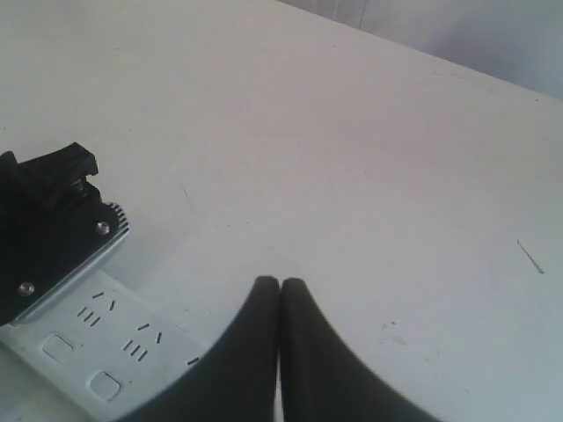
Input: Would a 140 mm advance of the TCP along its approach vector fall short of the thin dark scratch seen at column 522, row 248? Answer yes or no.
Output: yes
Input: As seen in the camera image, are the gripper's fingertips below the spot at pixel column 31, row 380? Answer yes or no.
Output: no
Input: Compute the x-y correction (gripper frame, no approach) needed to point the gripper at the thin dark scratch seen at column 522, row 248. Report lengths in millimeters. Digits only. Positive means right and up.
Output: (199, -95)
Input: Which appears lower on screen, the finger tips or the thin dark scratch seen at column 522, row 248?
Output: the finger tips
